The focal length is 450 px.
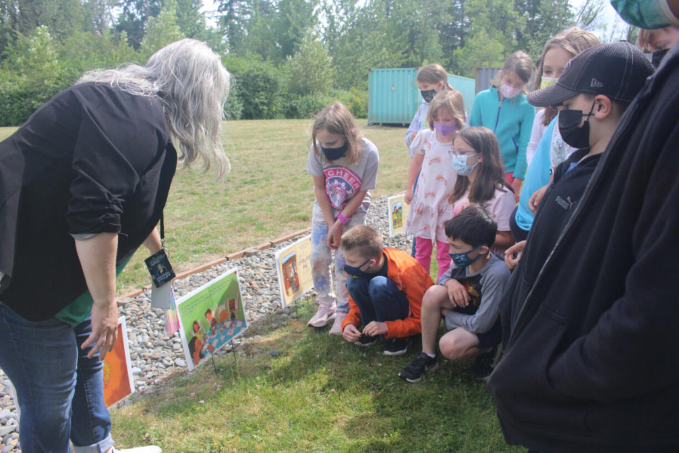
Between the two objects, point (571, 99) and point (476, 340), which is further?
point (476, 340)

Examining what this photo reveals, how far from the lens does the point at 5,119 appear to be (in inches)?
953

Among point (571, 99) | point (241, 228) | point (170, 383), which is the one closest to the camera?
point (571, 99)

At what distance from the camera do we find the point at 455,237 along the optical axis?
2.71m

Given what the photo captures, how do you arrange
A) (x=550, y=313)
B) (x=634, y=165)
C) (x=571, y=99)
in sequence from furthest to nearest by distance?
(x=571, y=99) > (x=550, y=313) > (x=634, y=165)

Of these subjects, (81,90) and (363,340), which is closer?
(81,90)

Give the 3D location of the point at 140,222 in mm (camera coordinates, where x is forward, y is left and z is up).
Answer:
(1767, 781, 15)

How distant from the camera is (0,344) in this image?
167 cm

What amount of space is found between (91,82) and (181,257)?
381cm

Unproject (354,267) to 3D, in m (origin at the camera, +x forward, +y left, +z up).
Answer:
(3.13, -0.11, -0.28)

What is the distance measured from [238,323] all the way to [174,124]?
6.04 feet

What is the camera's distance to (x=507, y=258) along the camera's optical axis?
7.72ft

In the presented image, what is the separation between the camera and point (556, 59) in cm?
288

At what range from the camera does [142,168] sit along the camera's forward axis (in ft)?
5.29

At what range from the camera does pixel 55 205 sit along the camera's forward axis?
5.07 feet

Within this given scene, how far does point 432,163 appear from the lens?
360cm

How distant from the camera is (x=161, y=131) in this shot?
1.67 m

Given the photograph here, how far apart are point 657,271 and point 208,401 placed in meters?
2.60

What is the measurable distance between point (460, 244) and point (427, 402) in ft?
3.14

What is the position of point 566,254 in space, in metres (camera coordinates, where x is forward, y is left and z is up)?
(1.04, -0.52, -0.07)

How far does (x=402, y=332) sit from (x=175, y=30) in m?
40.5

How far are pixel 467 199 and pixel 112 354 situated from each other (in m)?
2.46

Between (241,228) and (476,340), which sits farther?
(241,228)
